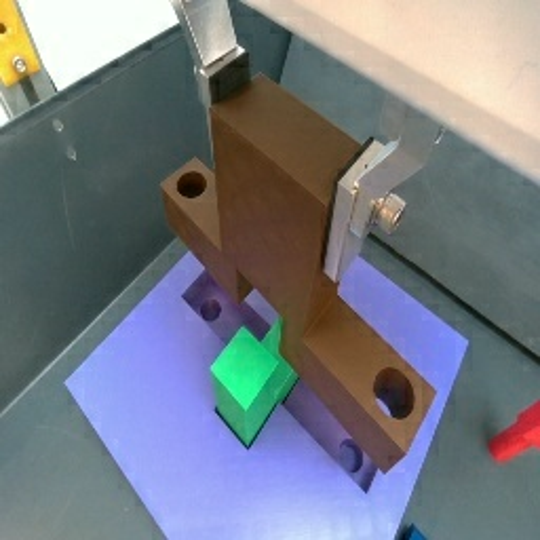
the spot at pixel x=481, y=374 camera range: 31.7 cm.
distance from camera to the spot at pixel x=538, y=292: 31.6 cm.
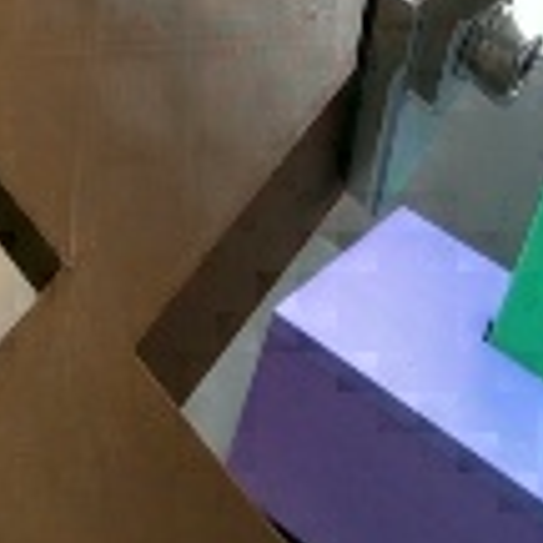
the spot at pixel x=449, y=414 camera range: 25.9 cm.
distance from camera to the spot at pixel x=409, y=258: 38.6 cm.
